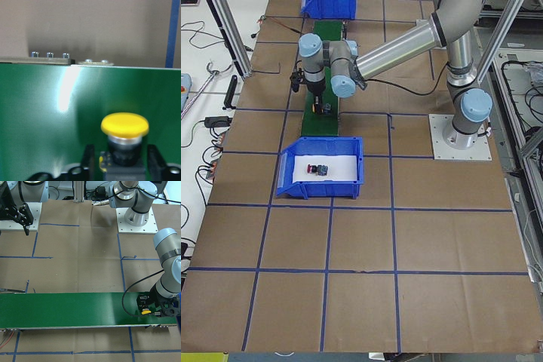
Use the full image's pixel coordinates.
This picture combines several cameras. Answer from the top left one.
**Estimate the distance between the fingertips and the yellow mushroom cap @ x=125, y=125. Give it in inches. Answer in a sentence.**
Right now, the yellow mushroom cap @ x=125, y=125 is 1.3 in from the gripper tips.

